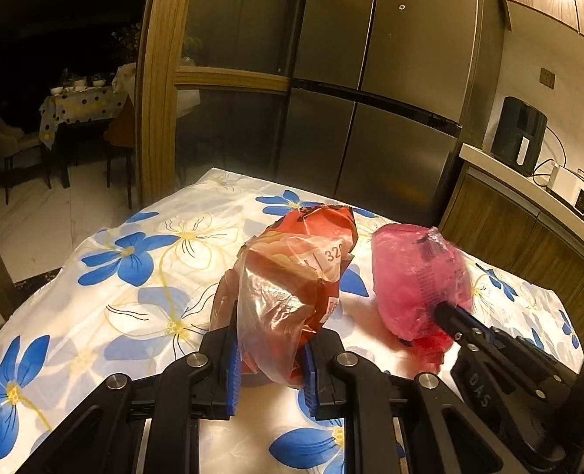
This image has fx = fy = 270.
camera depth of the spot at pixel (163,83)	28.4 in
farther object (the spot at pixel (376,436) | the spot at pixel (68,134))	the spot at pixel (68,134)
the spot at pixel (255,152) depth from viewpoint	47.8 in
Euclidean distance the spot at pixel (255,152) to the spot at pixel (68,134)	59.5 in
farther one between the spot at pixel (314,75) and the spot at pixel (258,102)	the spot at pixel (258,102)
